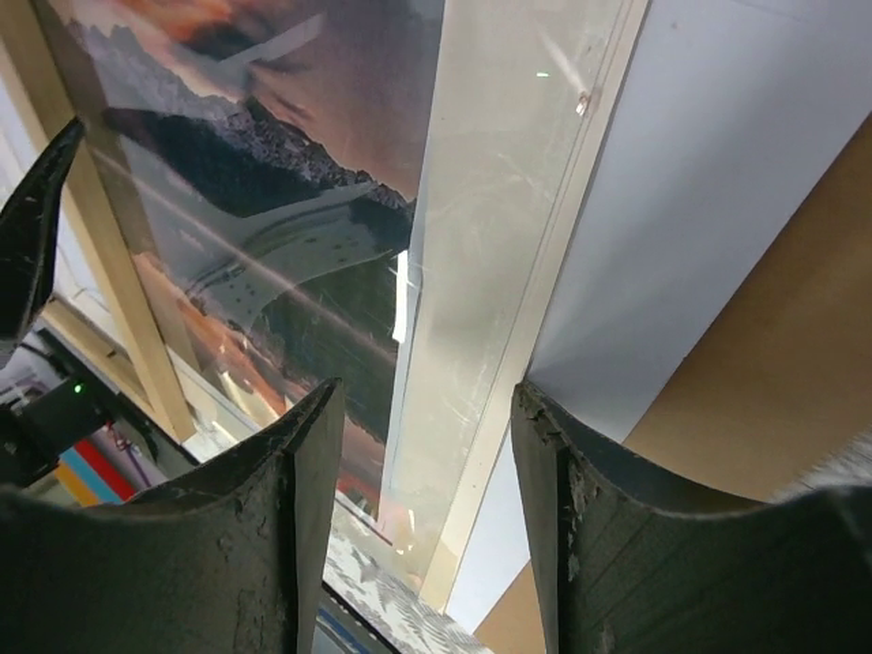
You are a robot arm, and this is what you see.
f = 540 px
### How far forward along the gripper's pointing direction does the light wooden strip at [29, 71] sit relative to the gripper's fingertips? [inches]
5.4

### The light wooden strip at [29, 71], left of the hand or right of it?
left

